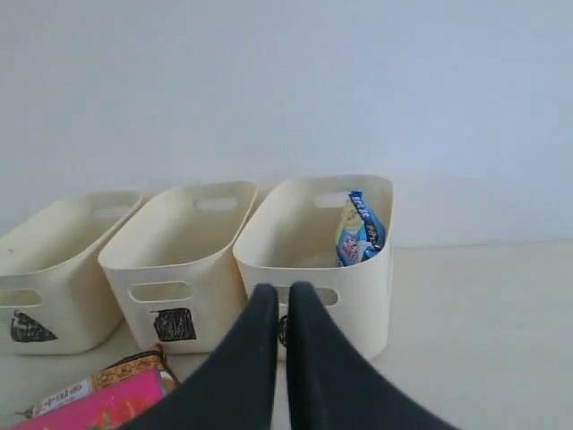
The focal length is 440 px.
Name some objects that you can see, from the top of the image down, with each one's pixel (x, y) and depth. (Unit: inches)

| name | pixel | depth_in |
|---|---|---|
| blue snack bag | [360, 236] | 20.5 |
| white plastic bin | [289, 239] | 26.8 |
| white plastic bin | [173, 273] | 20.3 |
| white plastic bin | [55, 296] | 22.7 |
| brown snack package | [129, 366] | 20.5 |
| pink box | [108, 408] | 15.6 |

